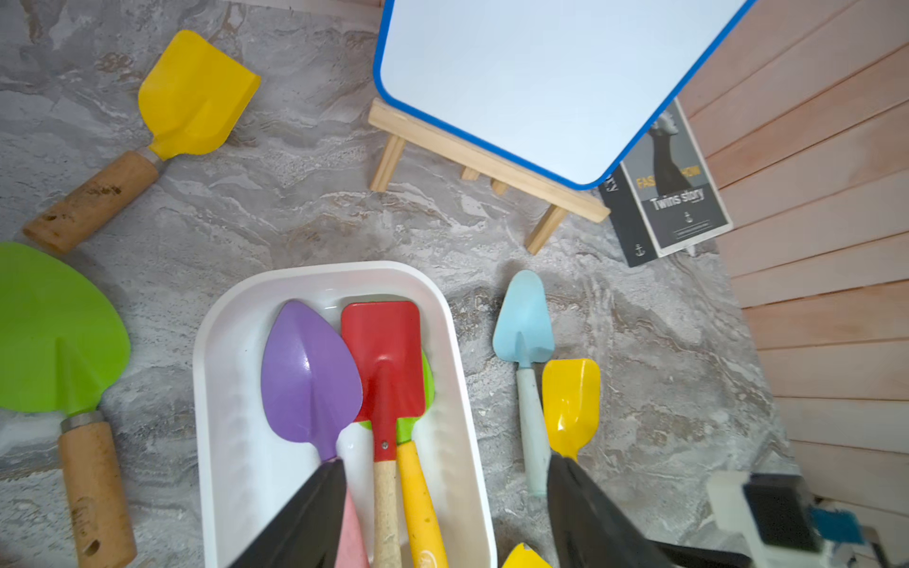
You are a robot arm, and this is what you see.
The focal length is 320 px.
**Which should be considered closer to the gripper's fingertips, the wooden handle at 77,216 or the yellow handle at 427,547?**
yellow handle

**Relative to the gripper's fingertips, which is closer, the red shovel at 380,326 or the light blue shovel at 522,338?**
red shovel

